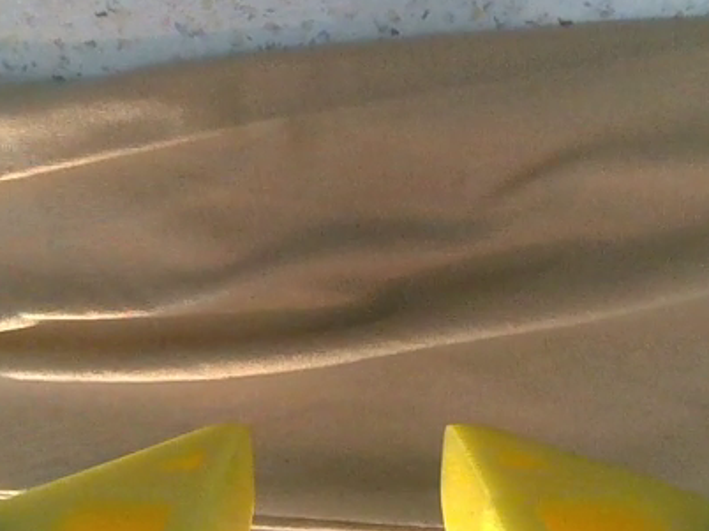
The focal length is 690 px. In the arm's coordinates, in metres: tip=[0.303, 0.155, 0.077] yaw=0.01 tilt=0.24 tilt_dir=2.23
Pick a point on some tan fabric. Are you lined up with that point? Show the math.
Tan fabric: pixel (609, 242)
Going straight down, the gripper lands at: (387, 277)
Gap right in the picture ≈ 0.047 m
Gap up in the picture ≈ 0.010 m
Picture right, in the arm's axes = (cos(yaw), sin(yaw)) = (cos(0.01), sin(0.01)) = (1.000, 0.010)
Picture up, in the arm's axes = (-sin(yaw), cos(yaw)) = (-0.010, 1.000)
Move = gap right × picture right + gap up × picture up = 0.047 × (1.000, 0.010) + 0.010 × (-0.010, 1.000) = (0.047, 0.010) m
Target = tip + move = (0.303, 0.155) + (0.047, 0.010) = (0.350, 0.165) m
Length of the move = √(0.047² + 0.010²) = 0.048 m
Lined up (within 0.02 m)? 0.048 ≥ 0.02, so no
